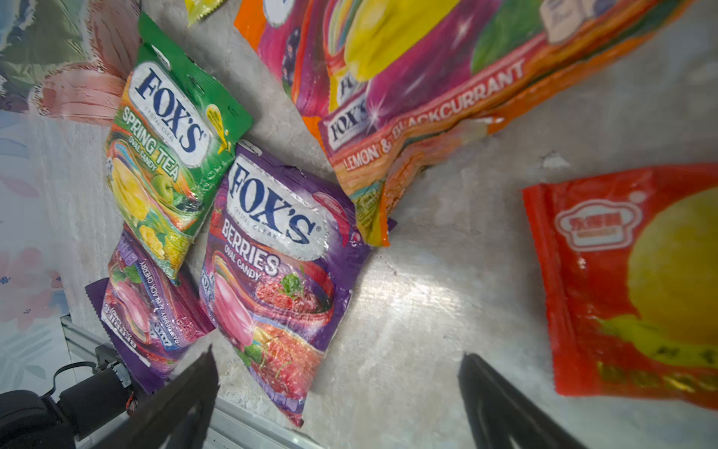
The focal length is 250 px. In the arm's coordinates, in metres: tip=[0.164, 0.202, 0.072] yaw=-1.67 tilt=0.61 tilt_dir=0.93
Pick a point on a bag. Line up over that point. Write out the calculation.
Bag: at (624, 229)
Going straight down, the gripper lands at: (390, 302)
Gap right in the picture ≈ 0.085 m
Gap up in the picture ≈ 0.050 m
Picture right, in the arm's axes = (cos(yaw), sin(yaw)) = (cos(-1.67), sin(-1.67)) = (-0.099, -0.995)
Picture up, in the arm's axes = (-sin(yaw), cos(yaw)) = (0.995, -0.099)
Move = gap right × picture right + gap up × picture up = 0.085 × (-0.099, -0.995) + 0.050 × (0.995, -0.099) = (0.041, -0.090) m
New position = tip + move = (0.164, 0.202) + (0.041, -0.090) = (0.205, 0.112) m
Distance to move = √(0.041² + (-0.090)²) = 0.099 m
Lined up before the move (within 0.02 m)? 0.099 ≥ 0.02, so no
